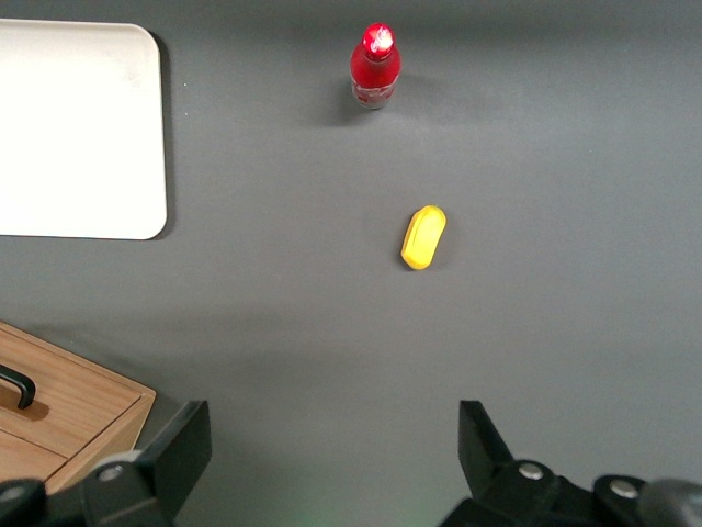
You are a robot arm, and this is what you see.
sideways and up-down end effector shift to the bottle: right 2.7 cm; up 20.6 cm
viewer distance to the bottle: 38.5 cm
